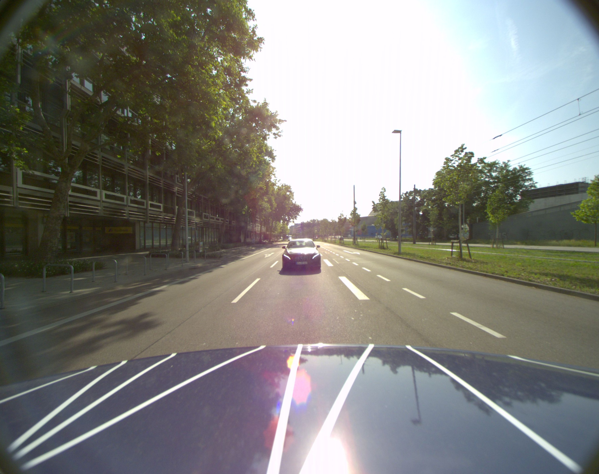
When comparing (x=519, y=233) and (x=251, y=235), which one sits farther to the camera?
(x=251, y=235)

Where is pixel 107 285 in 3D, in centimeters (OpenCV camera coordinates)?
(-748, 177, 813)

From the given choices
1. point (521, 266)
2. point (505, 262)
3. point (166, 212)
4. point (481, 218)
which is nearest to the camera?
point (521, 266)

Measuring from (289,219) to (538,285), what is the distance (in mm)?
54543

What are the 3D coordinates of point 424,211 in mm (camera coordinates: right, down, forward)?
(37575, -8324, 64005)

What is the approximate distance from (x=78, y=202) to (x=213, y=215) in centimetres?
2802

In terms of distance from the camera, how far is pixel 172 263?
14.4m

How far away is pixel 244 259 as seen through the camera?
56.4ft

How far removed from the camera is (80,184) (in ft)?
58.1

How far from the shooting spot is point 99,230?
20976 millimetres

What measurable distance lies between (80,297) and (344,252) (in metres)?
17.8

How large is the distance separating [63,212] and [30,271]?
10.00 ft

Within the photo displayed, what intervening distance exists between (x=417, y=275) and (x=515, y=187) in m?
65.2

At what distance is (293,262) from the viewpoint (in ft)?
30.5

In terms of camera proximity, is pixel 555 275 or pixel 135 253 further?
pixel 135 253

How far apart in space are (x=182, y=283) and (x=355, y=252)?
15297 millimetres

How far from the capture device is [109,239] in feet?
69.9

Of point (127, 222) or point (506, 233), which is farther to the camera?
point (506, 233)

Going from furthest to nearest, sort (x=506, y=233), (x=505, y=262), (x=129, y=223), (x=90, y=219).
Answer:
1. (x=506, y=233)
2. (x=129, y=223)
3. (x=90, y=219)
4. (x=505, y=262)

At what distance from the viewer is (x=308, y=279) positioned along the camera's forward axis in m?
8.30

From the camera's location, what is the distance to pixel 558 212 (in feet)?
105

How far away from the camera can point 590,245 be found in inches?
992

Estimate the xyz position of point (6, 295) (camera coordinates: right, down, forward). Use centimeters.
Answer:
(-908, 174, 649)
